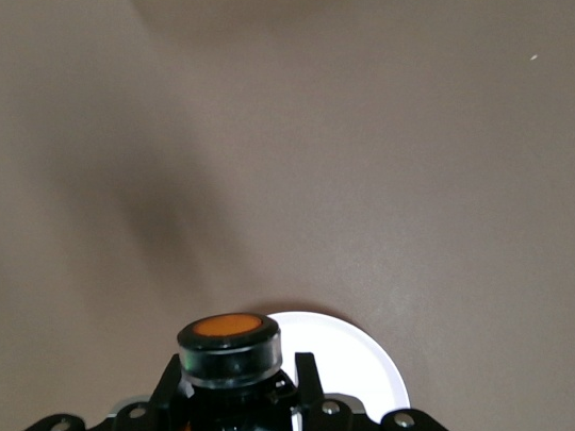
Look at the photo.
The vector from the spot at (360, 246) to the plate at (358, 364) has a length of 0.10 m.
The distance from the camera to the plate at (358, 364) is 0.34 m.
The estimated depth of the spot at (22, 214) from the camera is 0.33 m.
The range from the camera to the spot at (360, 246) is 0.34 m.
